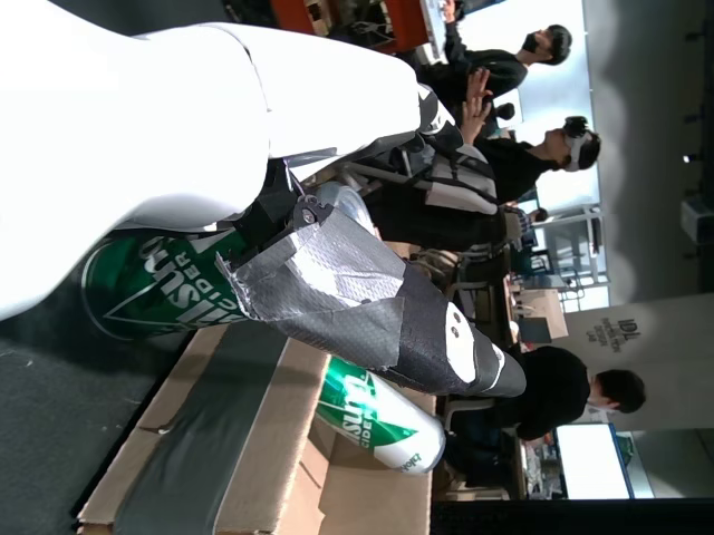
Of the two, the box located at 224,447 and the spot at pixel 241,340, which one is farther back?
The spot at pixel 241,340.

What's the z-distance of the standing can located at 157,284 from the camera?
19.2 centimetres.

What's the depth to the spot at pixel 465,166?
151.9 centimetres.

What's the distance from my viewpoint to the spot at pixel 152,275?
19.2 centimetres.

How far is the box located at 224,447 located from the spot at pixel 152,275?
8.0 centimetres.

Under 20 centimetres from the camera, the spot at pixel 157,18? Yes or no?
No.

